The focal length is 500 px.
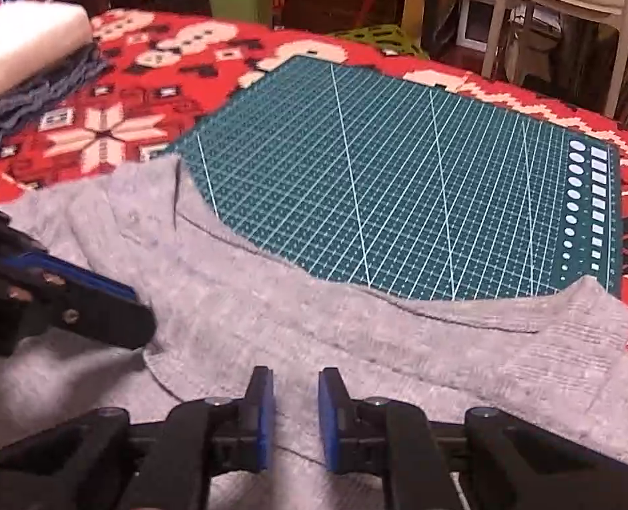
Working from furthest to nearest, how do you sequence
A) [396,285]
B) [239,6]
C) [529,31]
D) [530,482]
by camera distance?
1. [239,6]
2. [529,31]
3. [396,285]
4. [530,482]

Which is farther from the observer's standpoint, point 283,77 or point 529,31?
point 529,31

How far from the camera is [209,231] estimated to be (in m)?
0.251

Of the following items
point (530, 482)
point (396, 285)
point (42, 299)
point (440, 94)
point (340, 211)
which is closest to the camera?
point (530, 482)

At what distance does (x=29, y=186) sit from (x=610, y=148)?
17.30 inches

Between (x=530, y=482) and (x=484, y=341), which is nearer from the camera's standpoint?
(x=530, y=482)

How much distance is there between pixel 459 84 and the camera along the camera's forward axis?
16.27 inches

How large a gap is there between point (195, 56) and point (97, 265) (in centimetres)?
29.3

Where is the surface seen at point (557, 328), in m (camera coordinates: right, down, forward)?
(0.107, 0.032, 0.198)

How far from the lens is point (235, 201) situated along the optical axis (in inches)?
11.20

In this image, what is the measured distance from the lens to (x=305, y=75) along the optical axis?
40.8 centimetres

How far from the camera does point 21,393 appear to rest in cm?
18.2

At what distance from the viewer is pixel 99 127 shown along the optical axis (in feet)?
1.155

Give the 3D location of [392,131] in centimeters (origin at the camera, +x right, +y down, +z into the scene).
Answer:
(5.6, -8.8, 34.3)

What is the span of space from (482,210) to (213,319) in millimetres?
170

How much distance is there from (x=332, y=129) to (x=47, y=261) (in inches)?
9.10

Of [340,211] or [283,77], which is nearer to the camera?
[340,211]

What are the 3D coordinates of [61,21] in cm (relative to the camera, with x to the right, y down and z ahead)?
(-22.0, -20.7, 36.1)

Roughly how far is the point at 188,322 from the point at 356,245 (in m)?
0.099

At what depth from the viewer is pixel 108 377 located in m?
0.190

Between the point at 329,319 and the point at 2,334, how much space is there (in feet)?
0.438

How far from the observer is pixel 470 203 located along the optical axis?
0.287m

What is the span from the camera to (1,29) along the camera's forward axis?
348mm
